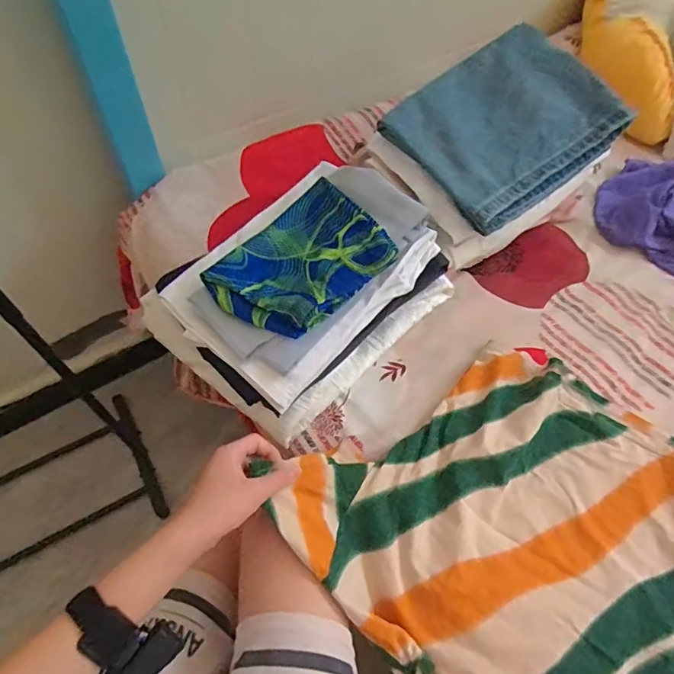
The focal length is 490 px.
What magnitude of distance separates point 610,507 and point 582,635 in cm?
16.0

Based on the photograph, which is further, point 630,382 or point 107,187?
point 107,187

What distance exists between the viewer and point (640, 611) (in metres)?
0.546

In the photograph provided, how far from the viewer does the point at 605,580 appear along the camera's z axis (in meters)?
0.564

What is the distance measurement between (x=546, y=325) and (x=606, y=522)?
29.5 cm

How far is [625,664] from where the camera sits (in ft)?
1.705

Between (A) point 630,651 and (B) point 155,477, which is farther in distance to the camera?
(B) point 155,477

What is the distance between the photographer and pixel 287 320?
0.588 metres

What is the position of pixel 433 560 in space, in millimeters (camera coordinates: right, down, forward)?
(112, 261, 567)

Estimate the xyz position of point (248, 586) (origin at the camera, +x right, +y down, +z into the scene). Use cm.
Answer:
(-9.7, 27.4, 53.4)

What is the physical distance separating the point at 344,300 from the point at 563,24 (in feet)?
3.246

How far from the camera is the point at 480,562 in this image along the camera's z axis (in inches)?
21.91

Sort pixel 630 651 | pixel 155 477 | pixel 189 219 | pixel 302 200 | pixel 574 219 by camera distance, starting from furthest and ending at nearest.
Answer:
pixel 155 477, pixel 574 219, pixel 189 219, pixel 302 200, pixel 630 651

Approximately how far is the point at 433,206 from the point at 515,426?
0.337m

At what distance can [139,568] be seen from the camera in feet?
1.396

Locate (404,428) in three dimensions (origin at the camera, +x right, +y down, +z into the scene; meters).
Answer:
(0.092, 0.124, 0.661)

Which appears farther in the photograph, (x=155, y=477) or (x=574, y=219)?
(x=155, y=477)

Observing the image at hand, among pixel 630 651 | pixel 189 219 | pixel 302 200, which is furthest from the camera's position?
pixel 189 219

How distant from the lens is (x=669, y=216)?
856mm

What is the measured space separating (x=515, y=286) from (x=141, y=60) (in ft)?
2.135

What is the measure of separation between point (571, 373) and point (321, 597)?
0.466 metres

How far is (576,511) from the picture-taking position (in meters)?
0.612

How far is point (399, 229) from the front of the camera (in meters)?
0.661
